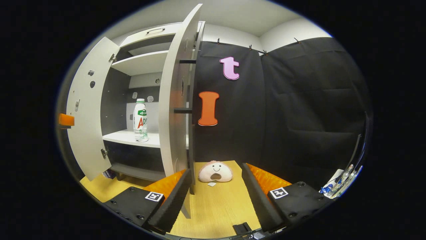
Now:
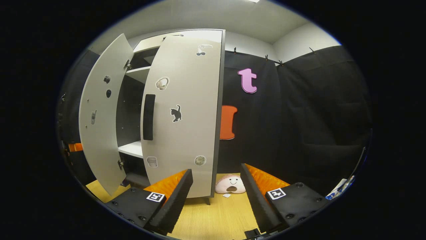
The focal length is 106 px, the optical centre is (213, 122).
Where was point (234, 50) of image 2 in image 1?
[217, 40]
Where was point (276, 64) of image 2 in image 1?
[260, 53]
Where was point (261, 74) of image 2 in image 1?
[243, 62]
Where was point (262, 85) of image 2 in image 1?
[244, 72]
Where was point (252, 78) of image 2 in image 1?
[234, 66]
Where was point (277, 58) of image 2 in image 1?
[262, 48]
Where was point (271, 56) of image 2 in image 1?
[255, 47]
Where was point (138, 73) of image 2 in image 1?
[124, 64]
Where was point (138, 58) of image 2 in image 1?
[123, 51]
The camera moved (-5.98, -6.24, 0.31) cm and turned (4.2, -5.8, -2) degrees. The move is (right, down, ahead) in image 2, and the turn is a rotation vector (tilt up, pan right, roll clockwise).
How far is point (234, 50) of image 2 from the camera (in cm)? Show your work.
Match in image 1: (217, 40)
Lens distortion: too large to triangulate
Depth ≈ 96.5 cm
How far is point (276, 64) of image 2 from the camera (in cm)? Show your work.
Match in image 1: (260, 53)
Lens distortion: too large to triangulate
Depth ≈ 96.4 cm
